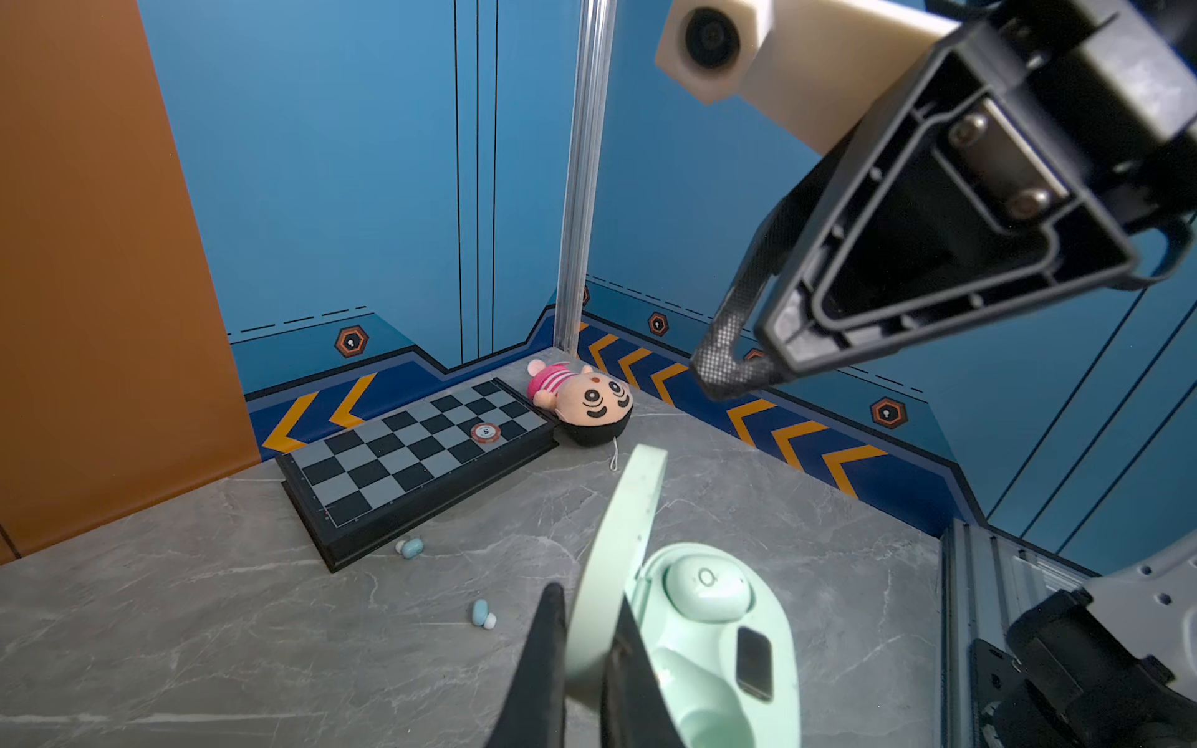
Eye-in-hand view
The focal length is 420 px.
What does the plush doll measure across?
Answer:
0.097 meters
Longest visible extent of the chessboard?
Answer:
0.313 meters
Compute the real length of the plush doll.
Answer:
0.165 meters
